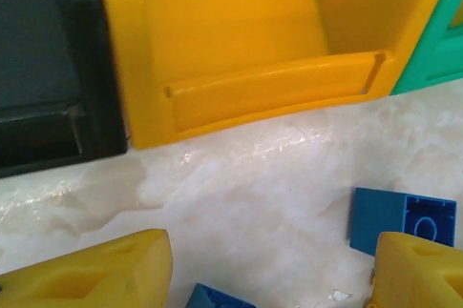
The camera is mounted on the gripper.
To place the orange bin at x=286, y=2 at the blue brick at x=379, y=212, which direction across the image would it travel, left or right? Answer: right
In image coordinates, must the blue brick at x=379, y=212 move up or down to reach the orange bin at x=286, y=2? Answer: up
